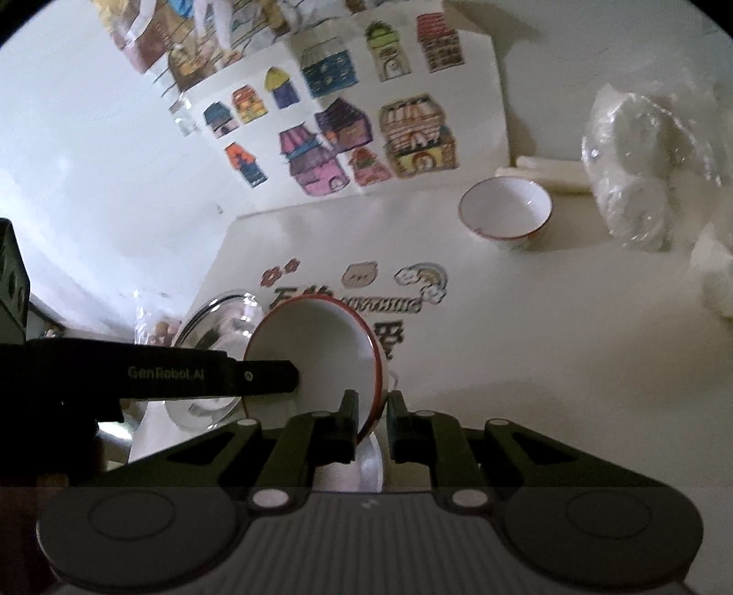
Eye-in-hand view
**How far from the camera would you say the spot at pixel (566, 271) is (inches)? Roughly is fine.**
10

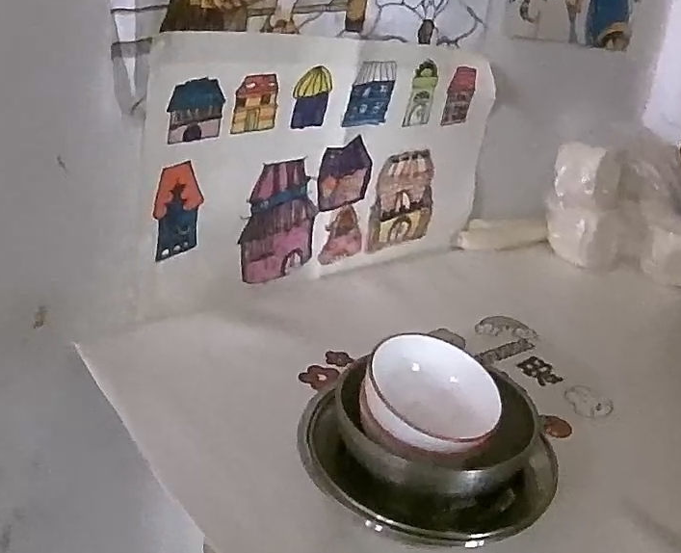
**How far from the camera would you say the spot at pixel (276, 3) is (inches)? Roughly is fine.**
21

